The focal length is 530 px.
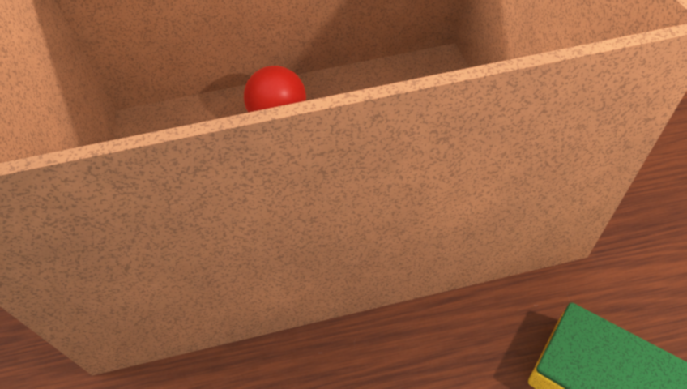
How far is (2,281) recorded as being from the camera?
28.7 cm

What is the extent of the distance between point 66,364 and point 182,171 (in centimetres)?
25.0

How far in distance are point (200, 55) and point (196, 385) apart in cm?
32.5

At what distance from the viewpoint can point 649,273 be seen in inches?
16.54

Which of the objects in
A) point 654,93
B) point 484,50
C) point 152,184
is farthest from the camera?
point 484,50

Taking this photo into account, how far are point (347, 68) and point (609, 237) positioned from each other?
318 millimetres

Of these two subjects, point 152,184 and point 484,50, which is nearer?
point 152,184

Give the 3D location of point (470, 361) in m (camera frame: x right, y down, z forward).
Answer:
(0.093, 0.123, 0.387)

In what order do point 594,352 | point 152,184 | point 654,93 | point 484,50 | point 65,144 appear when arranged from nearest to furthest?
point 152,184 < point 654,93 < point 594,352 < point 65,144 < point 484,50

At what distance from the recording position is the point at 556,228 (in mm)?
382

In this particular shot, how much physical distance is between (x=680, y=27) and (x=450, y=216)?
15.7 centimetres

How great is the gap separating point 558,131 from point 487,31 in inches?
9.90

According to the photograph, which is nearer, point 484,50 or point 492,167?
point 492,167

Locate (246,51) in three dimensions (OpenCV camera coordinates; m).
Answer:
(-0.101, -0.149, 0.552)

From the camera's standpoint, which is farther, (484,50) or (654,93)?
(484,50)

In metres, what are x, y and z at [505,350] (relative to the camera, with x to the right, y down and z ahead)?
(0.119, 0.115, 0.390)

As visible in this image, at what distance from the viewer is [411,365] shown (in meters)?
0.39

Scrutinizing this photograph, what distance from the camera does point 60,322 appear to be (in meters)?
0.33

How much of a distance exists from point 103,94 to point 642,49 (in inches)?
19.11

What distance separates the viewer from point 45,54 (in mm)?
423

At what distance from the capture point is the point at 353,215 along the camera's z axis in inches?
12.29

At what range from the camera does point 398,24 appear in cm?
56.8

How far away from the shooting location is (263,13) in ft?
1.71
